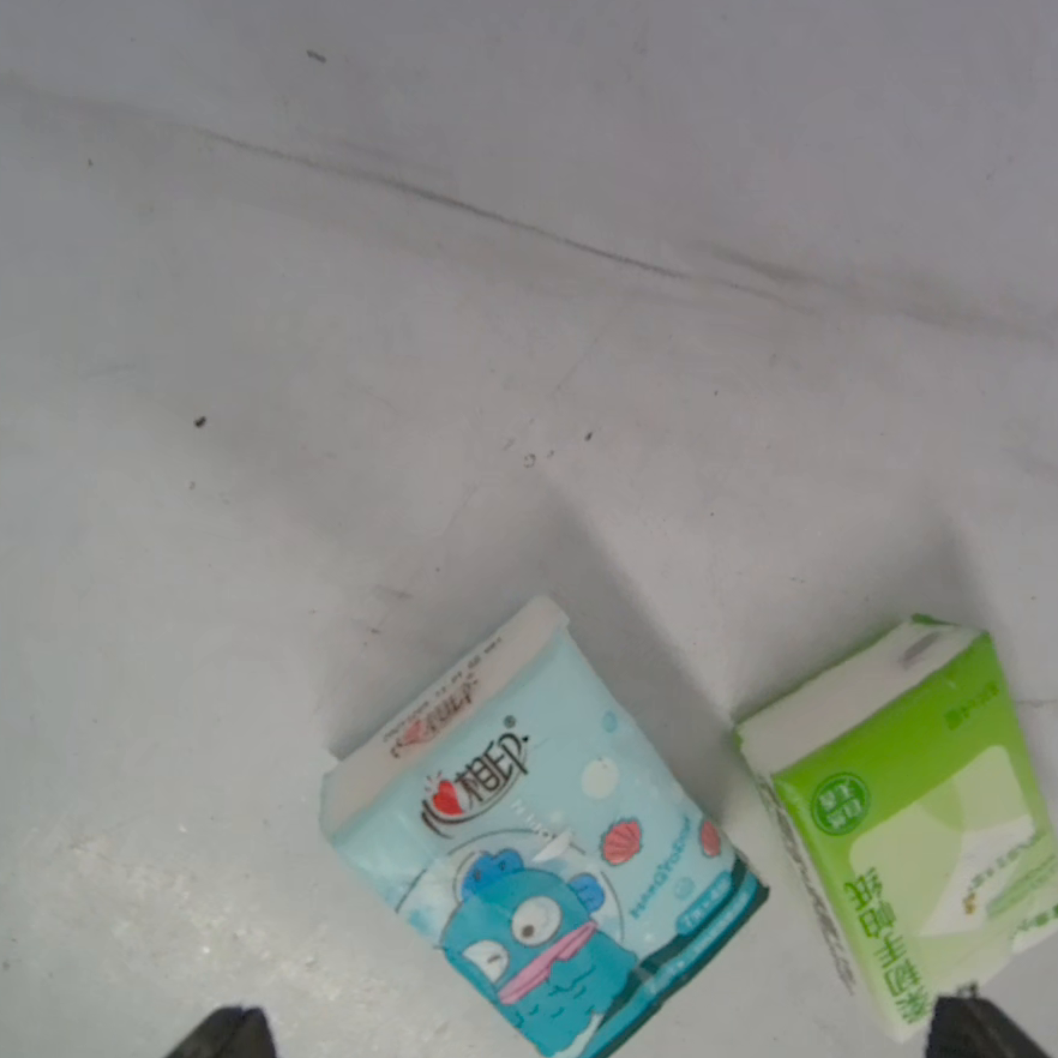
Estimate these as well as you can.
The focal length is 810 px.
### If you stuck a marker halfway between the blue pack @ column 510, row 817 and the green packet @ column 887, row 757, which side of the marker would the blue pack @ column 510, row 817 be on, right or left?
Left.

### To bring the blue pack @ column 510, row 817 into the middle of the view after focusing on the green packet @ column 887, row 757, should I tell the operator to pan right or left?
Left.

